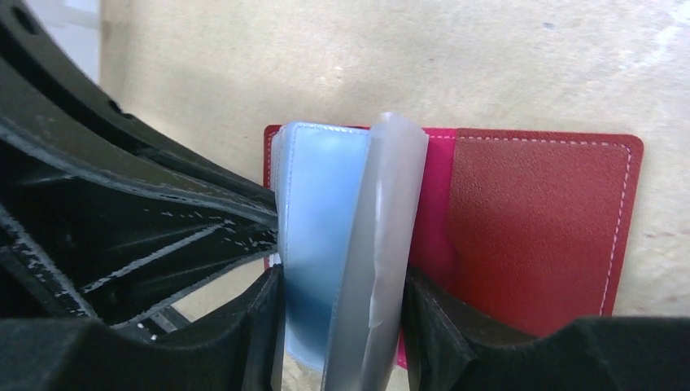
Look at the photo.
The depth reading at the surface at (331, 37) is 16.5 cm.
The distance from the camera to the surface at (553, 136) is 12.6 cm.
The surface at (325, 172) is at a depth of 12.3 cm.
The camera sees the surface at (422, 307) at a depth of 9.8 cm.
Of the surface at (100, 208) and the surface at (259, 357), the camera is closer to the surface at (259, 357).
